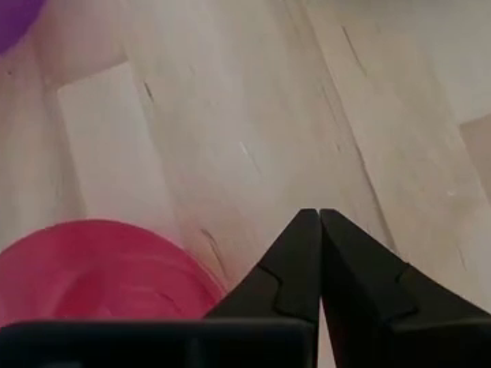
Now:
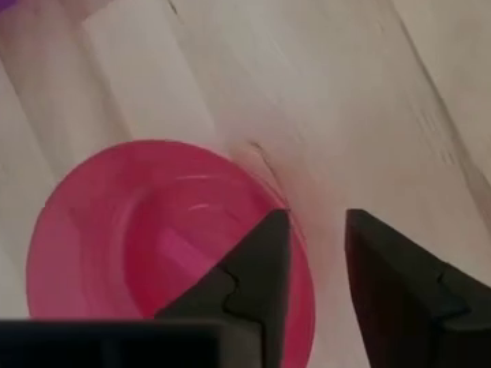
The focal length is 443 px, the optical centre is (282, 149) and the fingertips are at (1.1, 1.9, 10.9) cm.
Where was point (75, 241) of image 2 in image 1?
[3, 318]
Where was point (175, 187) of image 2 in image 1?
[117, 267]
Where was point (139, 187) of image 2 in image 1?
[81, 264]
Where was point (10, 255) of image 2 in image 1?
out of view
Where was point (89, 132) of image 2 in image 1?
[42, 207]
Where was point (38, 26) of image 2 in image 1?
[9, 86]
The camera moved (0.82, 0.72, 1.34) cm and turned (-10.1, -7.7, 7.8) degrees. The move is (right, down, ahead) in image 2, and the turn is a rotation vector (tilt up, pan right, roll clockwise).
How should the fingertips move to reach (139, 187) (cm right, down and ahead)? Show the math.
Match in image 1: (81, 264)
Lens distortion: small
Without the rotation = (81, 264) rotated by (10.1, 7.7, -7.8) degrees = (165, 200)
Shift in x = 165 - 139 = 26 px
Pixels from centre = 165 - 282 = -117 px
Depth = (focal length * move right - pixels from centre * move ahead) / shift = (443 * 0.82 - (-117) * 1.34) / 26 = (363.26 - (-156.78)) / 26 = 520.04 / 26 = 20.0 cm
Right of the camera = (x - centre x) * depth / focal length = (139 - 282) * 20.0 / 443 = -6.5 cm
Down from the camera = (y - centre y) * depth / focal length = (187 - 149) * 20.0 / 443 = 1.7 cm
From the fingertips = (right, down, depth) - fingertips = (-6.5, 1.7, 20.0) - (1.1, 1.9, 10.9) = (-7.6, -0.2, 9.1) cm
Is that point where the fingertips would close? no
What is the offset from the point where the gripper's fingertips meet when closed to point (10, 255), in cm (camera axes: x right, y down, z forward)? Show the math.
Match in image 1: out of view, so can't triangulate
Depth ≈ 23.3 cm
Right of the camera ≈ -14.5 cm
Down from the camera ≈ 5.7 cm
From the fingertips = (right, down, depth) - fingertips = (-14.5, 5.7, 23.3) - (1.1, 1.9, 10.9) = (-15.6, 3.8, 12.4) cm
Is that point where the fingertips would close? no
